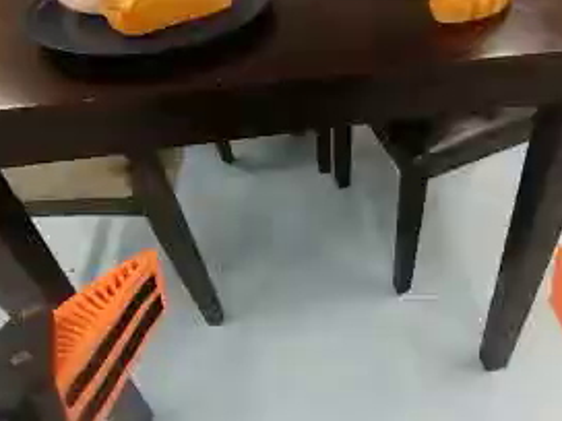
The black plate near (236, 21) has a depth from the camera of 50.1 cm.
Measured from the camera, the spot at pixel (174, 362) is 106.0 cm away.
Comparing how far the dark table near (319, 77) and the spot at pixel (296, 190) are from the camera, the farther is the spot at pixel (296, 190).
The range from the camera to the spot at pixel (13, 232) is 60.2 cm.
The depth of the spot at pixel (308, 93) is 45.4 cm.
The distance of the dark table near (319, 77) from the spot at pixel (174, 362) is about 78.9 cm.
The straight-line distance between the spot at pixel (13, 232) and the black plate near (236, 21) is 34.3 cm.
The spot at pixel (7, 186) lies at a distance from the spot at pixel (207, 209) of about 76.3 cm.
